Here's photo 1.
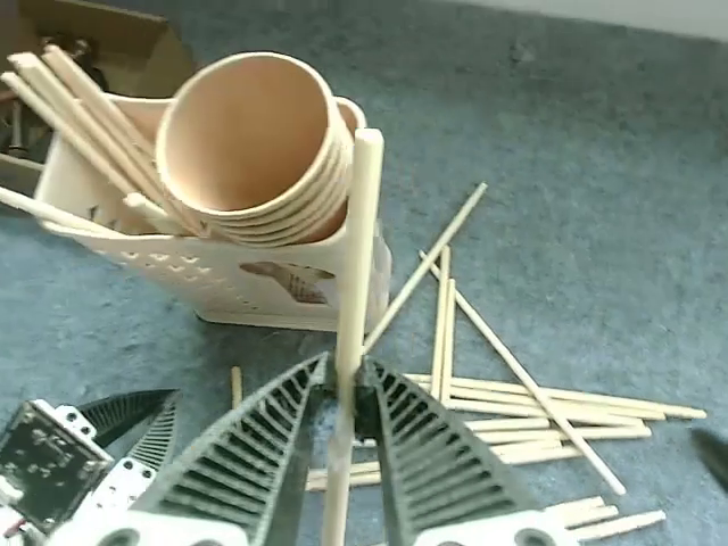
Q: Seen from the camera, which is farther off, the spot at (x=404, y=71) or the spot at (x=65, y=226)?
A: spot at (x=404, y=71)
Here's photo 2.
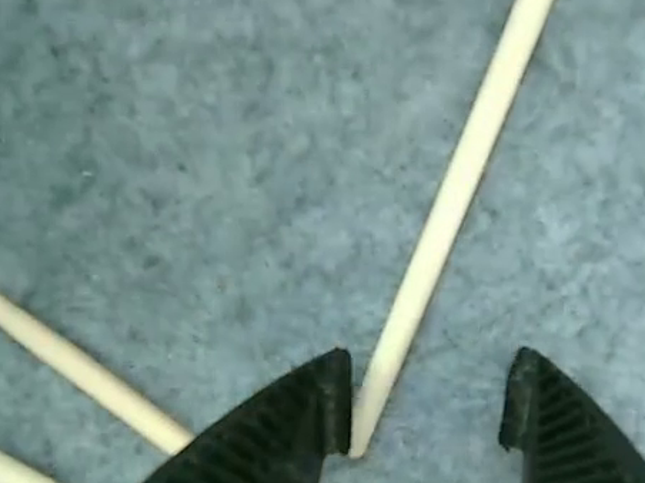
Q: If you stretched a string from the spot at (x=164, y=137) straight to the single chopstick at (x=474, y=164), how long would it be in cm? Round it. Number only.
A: 6
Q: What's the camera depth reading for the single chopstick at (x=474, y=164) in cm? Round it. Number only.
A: 12
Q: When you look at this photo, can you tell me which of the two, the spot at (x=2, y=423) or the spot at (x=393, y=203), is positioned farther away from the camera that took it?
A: spot at (x=2, y=423)
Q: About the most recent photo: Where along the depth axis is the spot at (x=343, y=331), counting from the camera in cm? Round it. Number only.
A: 13
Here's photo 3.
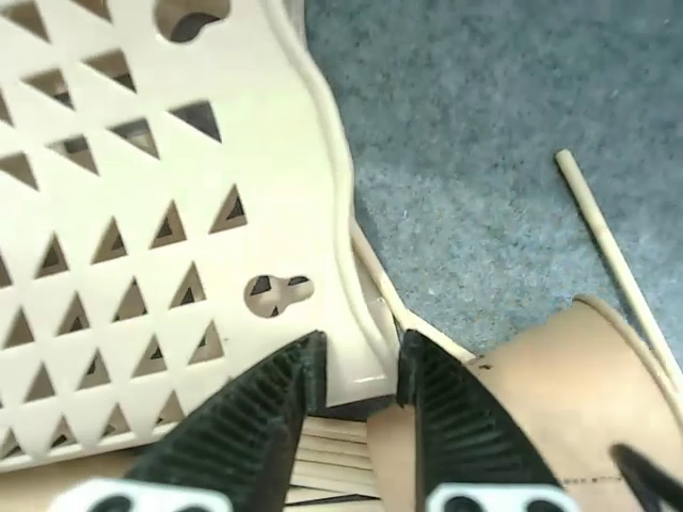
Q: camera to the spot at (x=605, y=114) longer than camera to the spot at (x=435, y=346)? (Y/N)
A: Y.
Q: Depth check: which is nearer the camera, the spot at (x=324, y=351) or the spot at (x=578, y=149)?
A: spot at (x=324, y=351)
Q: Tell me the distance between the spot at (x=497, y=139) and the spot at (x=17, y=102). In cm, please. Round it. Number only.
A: 15
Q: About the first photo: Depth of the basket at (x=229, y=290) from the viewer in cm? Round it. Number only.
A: 30
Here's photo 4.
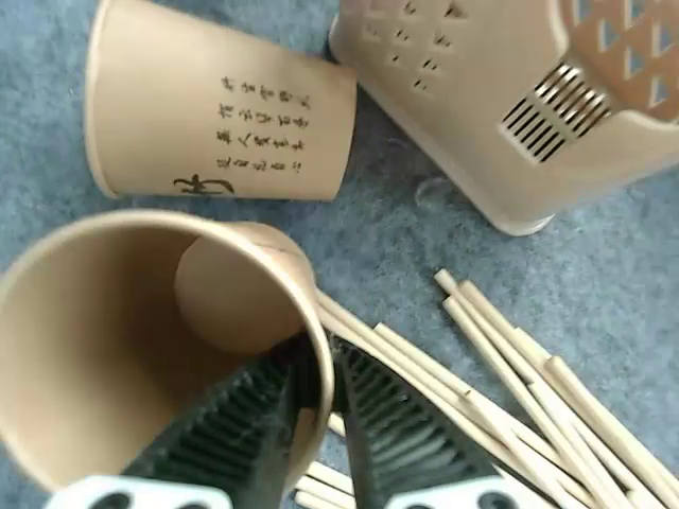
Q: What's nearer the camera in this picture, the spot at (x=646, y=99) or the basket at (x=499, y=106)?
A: spot at (x=646, y=99)
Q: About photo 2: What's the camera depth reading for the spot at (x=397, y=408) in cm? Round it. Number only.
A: 13
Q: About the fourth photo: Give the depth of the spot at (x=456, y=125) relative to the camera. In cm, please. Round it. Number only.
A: 20
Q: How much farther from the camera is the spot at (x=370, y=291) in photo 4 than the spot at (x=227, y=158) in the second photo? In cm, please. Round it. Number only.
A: 9
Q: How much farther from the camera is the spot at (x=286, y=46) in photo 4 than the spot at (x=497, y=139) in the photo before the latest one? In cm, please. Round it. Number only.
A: 5
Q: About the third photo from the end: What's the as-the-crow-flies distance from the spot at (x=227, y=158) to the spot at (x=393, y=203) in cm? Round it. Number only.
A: 3
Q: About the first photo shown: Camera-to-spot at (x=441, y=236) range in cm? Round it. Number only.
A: 38
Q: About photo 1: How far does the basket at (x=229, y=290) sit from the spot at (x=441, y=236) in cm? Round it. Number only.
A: 16
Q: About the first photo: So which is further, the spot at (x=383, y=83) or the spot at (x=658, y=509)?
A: spot at (x=383, y=83)
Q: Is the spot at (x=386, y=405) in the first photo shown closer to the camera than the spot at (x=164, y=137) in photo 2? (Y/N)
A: Y.
